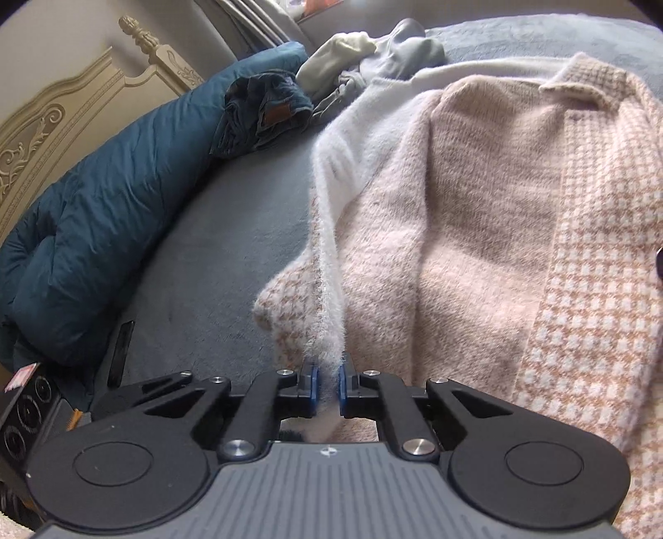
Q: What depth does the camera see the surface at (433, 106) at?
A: Approximately 30.3 cm
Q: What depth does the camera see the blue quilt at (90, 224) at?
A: Approximately 58.7 cm
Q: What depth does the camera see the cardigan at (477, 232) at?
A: Approximately 24.6 cm
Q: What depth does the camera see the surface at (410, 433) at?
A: Approximately 6.2 cm
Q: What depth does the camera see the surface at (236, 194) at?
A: Approximately 57.4 cm
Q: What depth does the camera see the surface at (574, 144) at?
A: Approximately 21.5 cm
